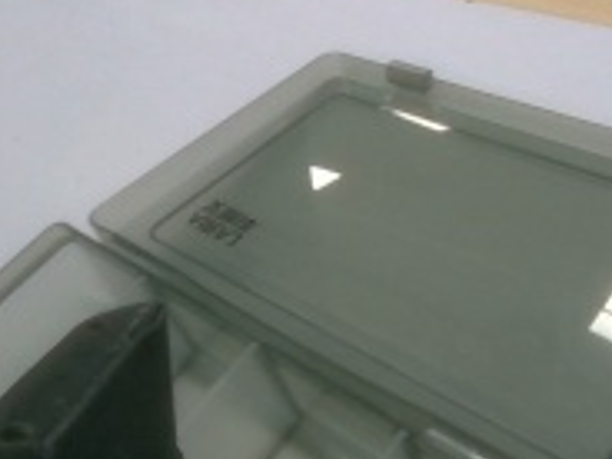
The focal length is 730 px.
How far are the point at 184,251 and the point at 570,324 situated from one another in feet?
0.472

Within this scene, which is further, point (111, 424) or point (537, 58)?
point (537, 58)

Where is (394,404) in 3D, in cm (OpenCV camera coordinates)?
(2.1, 4.2, 16.9)

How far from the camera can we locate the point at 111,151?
34.2cm

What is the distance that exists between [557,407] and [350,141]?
0.466 ft

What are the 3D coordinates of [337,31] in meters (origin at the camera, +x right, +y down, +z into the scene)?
(0.016, -0.094, 0.357)

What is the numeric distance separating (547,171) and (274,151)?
0.365 ft

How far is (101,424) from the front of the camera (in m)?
0.074

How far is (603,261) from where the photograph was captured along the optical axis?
22.6 centimetres

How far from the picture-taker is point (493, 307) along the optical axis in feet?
0.744

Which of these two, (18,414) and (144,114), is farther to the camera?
(144,114)

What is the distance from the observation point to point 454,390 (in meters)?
0.210

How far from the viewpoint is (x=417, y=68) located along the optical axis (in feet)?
1.002

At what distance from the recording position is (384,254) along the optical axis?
254mm

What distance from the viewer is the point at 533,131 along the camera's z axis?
0.272m

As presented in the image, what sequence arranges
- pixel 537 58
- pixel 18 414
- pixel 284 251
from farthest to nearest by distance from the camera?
pixel 537 58, pixel 284 251, pixel 18 414

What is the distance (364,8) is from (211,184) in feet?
0.417

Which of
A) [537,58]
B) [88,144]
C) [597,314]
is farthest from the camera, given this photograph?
[88,144]

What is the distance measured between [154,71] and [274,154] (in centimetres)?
10.6

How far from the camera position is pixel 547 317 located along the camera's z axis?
0.219 m

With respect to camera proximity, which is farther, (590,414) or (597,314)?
(597,314)

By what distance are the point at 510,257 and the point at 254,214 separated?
0.332ft

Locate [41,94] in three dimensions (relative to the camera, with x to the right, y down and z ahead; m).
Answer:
(-0.135, -0.068, 0.391)
